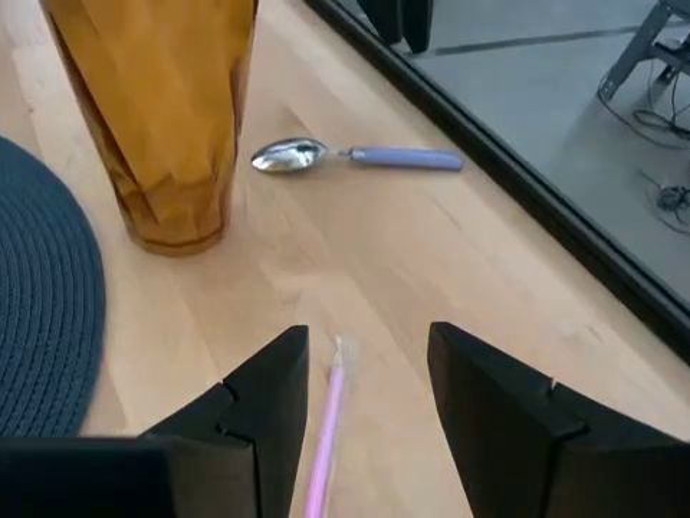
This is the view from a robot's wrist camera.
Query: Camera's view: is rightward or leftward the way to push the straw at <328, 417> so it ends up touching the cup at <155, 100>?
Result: leftward
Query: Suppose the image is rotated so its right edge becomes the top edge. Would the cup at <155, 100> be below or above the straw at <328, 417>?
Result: below
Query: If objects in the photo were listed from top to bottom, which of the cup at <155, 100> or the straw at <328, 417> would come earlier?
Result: the cup
